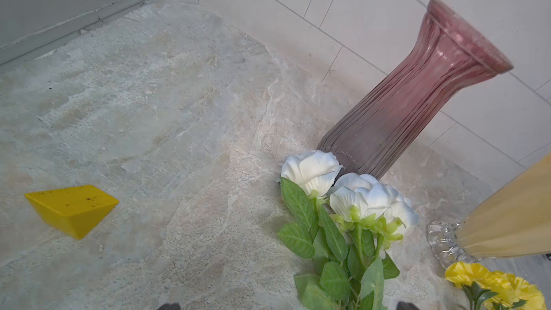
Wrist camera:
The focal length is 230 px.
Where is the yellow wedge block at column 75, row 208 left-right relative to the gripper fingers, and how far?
left: 153 millimeters
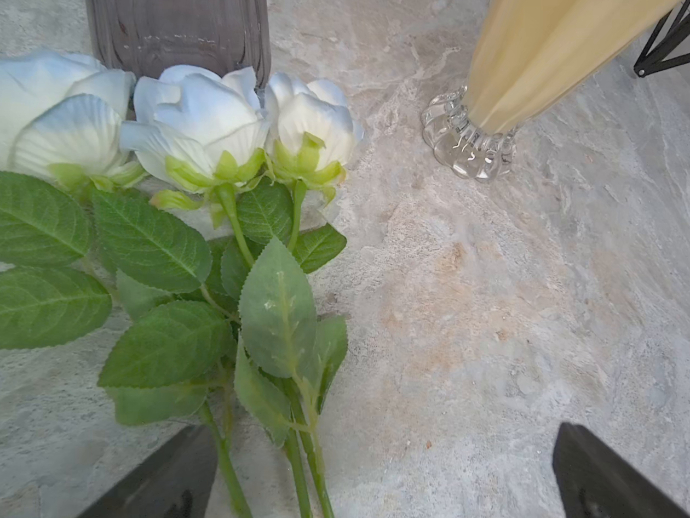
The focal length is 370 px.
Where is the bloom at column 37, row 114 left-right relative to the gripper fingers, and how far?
left: 150 millimeters
